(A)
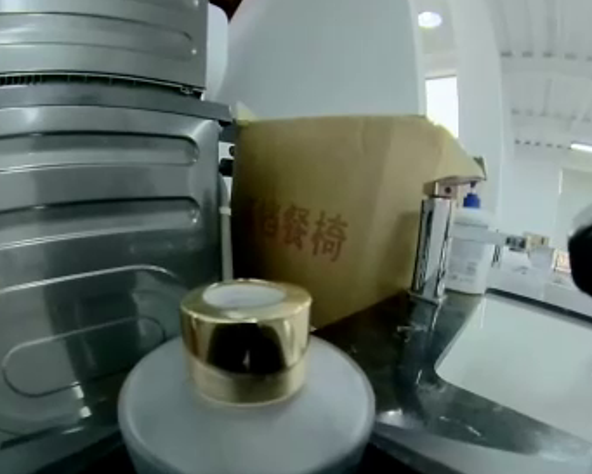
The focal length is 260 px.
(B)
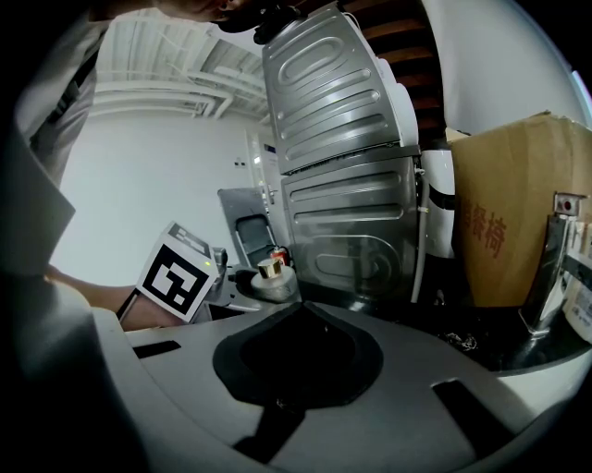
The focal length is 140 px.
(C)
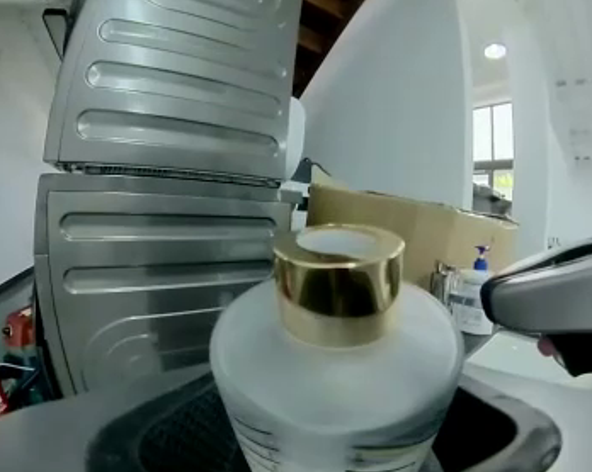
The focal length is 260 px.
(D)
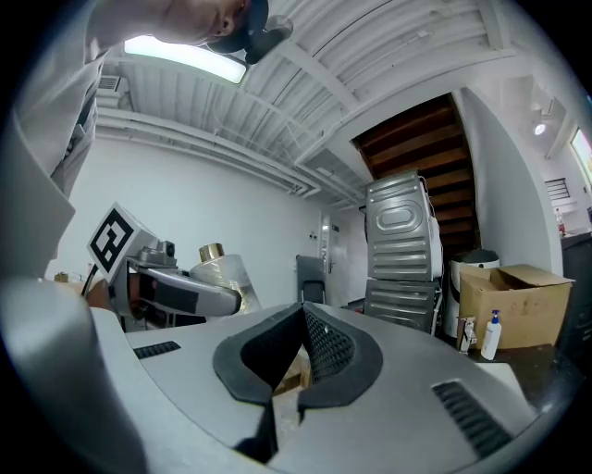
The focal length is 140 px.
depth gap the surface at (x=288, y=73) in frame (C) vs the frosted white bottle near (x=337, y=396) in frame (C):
49.2 centimetres
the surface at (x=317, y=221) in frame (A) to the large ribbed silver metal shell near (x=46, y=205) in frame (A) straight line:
45.8 centimetres
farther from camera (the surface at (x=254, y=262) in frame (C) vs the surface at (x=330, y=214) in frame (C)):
the surface at (x=330, y=214) in frame (C)
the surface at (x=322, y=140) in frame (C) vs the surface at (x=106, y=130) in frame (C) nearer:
the surface at (x=106, y=130) in frame (C)
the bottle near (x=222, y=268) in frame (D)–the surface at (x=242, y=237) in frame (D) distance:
185.6 centimetres
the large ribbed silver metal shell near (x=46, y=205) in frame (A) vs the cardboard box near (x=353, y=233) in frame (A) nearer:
the large ribbed silver metal shell
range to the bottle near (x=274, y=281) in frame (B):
17.5 centimetres
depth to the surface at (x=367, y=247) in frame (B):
44.2 centimetres
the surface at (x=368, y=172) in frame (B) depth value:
37.5 centimetres
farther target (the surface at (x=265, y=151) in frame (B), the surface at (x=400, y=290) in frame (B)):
the surface at (x=265, y=151) in frame (B)
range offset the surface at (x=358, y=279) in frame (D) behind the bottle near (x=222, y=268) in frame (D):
318.4 centimetres
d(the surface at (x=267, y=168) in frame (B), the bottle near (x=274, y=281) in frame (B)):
235.4 centimetres
